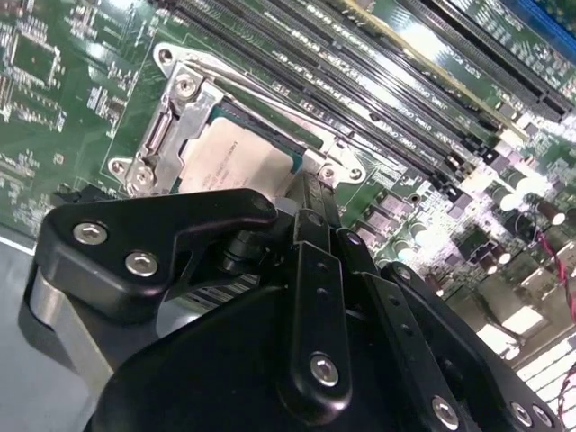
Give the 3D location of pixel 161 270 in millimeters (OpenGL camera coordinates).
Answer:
(-25, -11, -71)

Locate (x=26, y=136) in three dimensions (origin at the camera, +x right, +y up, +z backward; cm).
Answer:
(-11.8, 3.5, -16.0)

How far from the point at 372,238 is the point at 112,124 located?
13.1cm

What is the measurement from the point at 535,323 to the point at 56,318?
199 mm

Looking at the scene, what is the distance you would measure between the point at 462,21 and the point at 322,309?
0.118m

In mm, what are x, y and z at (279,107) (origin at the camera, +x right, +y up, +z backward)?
(-3, 45, -151)

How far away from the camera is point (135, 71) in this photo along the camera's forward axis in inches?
5.75

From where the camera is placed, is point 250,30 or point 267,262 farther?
point 250,30

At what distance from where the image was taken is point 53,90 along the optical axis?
150mm

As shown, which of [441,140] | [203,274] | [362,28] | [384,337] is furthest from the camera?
[441,140]

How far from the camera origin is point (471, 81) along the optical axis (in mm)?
145

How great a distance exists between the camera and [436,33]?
136mm

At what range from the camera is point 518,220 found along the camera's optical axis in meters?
0.167

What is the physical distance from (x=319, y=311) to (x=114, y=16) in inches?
5.36

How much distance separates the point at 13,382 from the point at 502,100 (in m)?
0.310

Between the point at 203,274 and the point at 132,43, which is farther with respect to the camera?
the point at 132,43

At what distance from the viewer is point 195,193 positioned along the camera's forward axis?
100mm

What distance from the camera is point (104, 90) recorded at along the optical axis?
5.90 inches

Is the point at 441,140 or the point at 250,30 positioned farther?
the point at 441,140

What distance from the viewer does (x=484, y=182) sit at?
0.488 ft

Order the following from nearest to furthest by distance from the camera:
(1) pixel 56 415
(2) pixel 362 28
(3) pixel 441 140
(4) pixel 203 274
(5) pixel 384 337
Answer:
(5) pixel 384 337
(4) pixel 203 274
(2) pixel 362 28
(3) pixel 441 140
(1) pixel 56 415

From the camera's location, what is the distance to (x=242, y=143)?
15.1 cm
